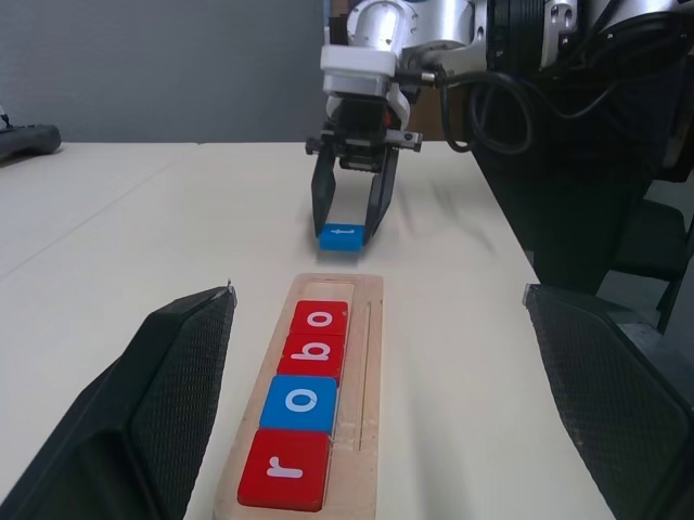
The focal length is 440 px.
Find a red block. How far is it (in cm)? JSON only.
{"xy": [285, 471], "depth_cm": 15.1}
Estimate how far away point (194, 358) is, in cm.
7.8
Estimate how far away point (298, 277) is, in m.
0.287
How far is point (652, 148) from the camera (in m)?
0.805
